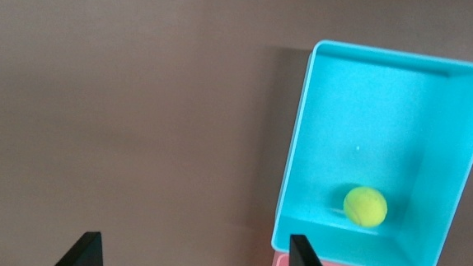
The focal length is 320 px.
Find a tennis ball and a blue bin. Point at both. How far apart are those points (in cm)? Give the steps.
Tennis ball: pixel (364, 205), depth ≈ 50.6 cm
Blue bin: pixel (306, 143), depth ≈ 55.1 cm
Difference across the image ≈ 12.7 cm
Depth difference = 55.1 - 50.6 = 4.5 cm
Distance = sqrt(difference across the image^2 + depth difference^2) = sqrt(12.7^2 + 4.5^2) = 13.5 cm
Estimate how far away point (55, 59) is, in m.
0.58
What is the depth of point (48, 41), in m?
0.57
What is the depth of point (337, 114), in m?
0.53
